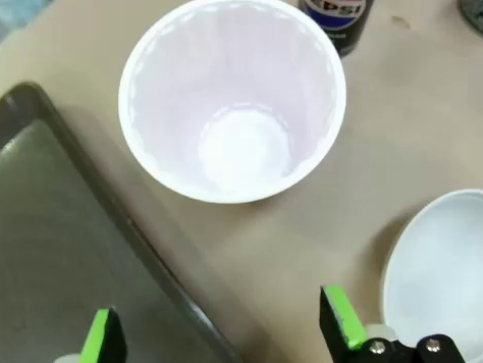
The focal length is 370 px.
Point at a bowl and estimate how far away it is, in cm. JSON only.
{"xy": [232, 88], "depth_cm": 23.1}
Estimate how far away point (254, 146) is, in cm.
23.6
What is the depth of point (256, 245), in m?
0.236
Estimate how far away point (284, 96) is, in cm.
22.0
